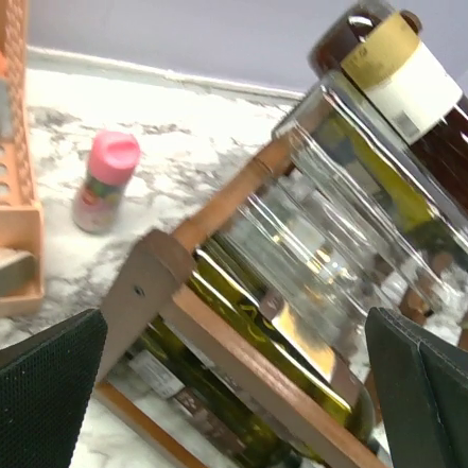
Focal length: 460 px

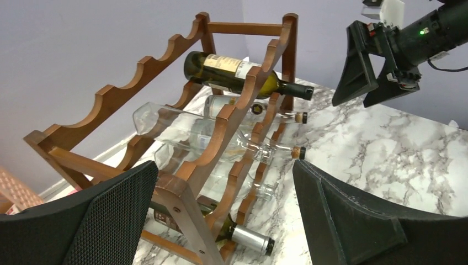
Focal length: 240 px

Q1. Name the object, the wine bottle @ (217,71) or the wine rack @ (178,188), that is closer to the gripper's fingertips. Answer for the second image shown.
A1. The wine rack.

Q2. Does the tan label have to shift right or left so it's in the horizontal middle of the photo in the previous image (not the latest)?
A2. Left.

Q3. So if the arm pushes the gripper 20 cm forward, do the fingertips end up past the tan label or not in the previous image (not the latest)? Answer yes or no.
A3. No.

